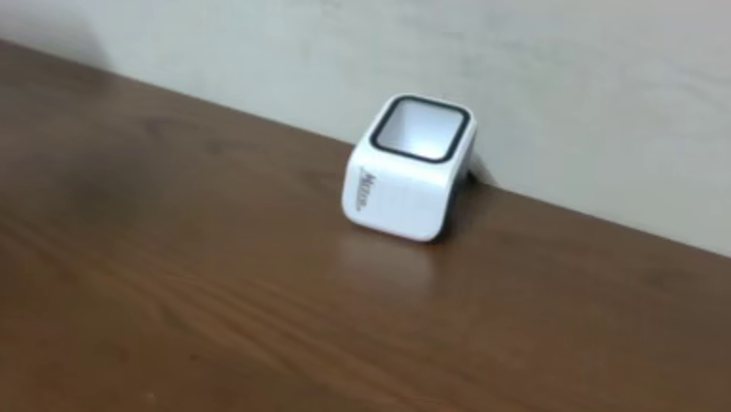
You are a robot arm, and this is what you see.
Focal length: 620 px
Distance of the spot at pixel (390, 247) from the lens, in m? 0.499 meters
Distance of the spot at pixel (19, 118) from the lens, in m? 0.660 meters
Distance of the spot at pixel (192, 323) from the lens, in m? 0.393 meters
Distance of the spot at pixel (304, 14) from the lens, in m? 0.670 meters
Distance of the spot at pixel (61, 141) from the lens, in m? 0.618 meters
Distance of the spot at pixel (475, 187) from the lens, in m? 0.630 meters
